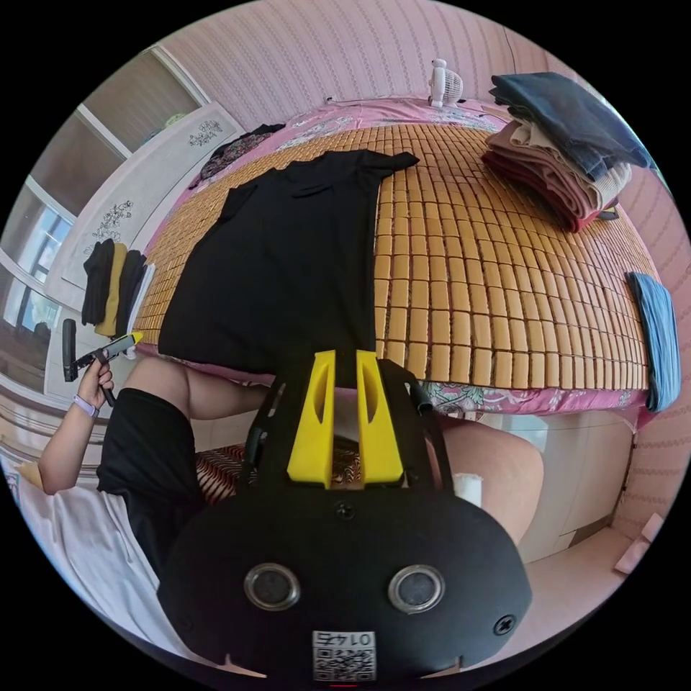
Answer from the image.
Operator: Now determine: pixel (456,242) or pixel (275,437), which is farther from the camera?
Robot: pixel (456,242)
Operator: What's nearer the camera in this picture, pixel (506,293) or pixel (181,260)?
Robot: pixel (506,293)
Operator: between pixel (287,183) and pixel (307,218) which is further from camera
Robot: pixel (287,183)
